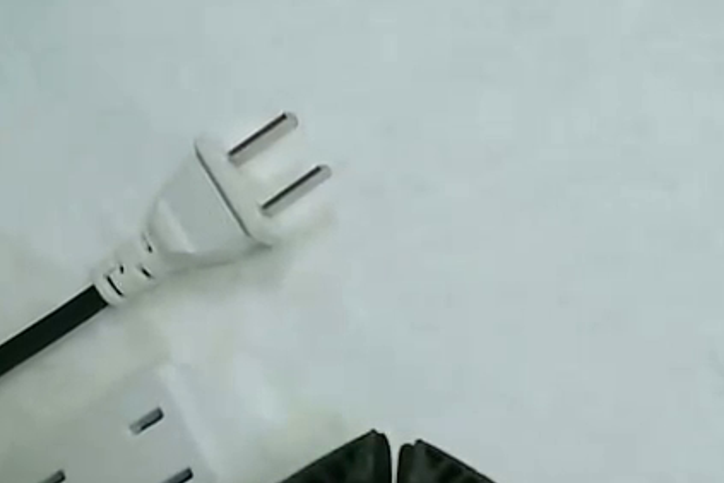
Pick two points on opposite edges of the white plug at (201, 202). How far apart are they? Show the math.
Physical span: about 2.1 cm
Edges: (184, 161), (225, 261)
Apparent span = sqrt((225 - 184)^2 + (261 - 161)^2) = 108 px
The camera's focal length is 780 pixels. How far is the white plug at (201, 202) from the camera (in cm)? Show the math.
Depth = focal length * physical span / apparent span = 780 * 2.1 / 108 = 15.2 cm
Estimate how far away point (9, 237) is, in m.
0.169
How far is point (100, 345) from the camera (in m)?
0.164
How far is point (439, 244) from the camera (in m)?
0.160
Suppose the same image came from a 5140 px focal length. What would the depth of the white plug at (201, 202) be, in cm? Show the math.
Depth = focal length * physical span / apparent span = 5140 * 2.1 / 108 = 99.9 cm
